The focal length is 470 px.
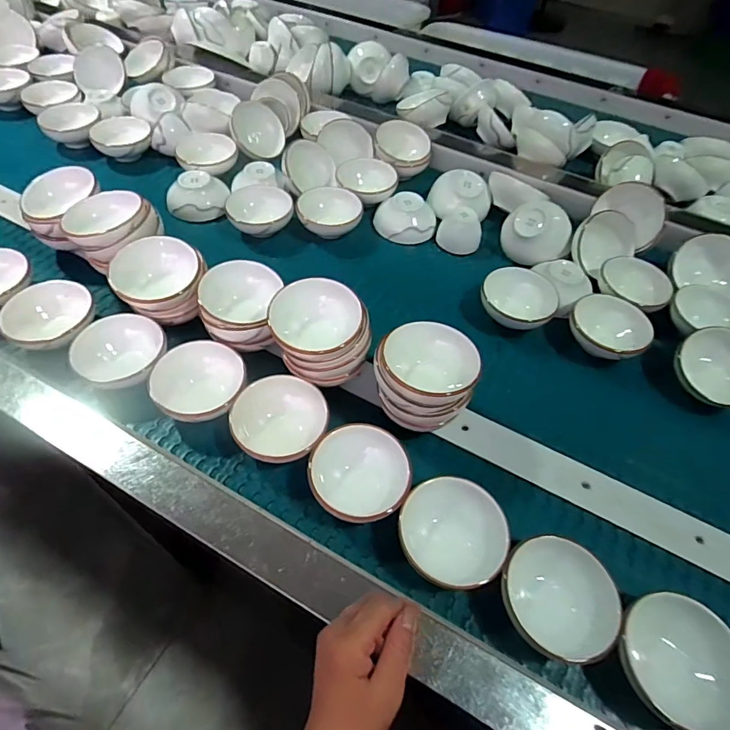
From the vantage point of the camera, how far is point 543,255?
76.2 cm

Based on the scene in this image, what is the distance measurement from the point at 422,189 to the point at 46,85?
812 millimetres

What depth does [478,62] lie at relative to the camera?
46.20 inches

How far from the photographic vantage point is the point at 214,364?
1.915ft

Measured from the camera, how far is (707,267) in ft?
2.50

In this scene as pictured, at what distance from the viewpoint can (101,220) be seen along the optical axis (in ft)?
2.19

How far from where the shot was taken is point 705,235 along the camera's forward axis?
73.8 cm

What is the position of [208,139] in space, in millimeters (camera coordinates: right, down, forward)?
(-296, -426, 886)

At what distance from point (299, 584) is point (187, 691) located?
1010 mm

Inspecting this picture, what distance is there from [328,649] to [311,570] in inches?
4.04

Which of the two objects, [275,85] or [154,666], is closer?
[275,85]

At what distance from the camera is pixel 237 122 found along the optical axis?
88.8 cm

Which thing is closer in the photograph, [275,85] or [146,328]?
[146,328]

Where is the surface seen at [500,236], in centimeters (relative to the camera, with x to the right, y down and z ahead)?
(23.1, -21.9, 80.1)

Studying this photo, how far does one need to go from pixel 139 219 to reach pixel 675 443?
0.87 m

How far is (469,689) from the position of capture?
39.9cm

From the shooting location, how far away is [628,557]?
51.5cm

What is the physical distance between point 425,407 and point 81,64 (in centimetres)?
108.3

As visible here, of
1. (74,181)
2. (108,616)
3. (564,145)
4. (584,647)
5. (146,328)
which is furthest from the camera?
(108,616)

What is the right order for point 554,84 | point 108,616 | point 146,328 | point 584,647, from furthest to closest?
point 108,616, point 554,84, point 146,328, point 584,647

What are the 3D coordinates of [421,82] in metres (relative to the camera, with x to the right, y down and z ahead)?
(0.127, -0.633, 1.053)

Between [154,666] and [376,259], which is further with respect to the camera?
[154,666]

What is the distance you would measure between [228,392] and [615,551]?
0.48 meters
